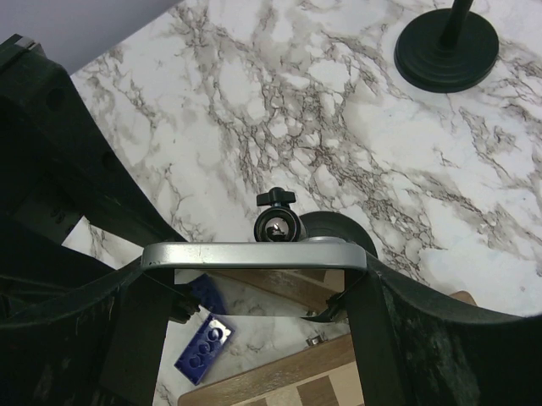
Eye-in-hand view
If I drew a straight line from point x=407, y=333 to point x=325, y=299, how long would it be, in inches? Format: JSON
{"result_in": 2.8}

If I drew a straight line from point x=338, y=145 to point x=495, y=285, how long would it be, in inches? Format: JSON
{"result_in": 8.4}

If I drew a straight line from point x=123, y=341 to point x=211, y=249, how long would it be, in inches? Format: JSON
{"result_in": 1.4}

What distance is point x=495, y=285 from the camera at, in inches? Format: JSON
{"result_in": 12.2}

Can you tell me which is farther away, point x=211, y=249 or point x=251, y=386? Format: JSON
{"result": "point x=251, y=386"}

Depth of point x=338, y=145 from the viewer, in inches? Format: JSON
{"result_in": 15.3}

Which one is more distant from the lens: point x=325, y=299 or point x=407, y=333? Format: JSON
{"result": "point x=325, y=299"}

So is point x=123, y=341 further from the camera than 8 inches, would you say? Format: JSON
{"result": false}

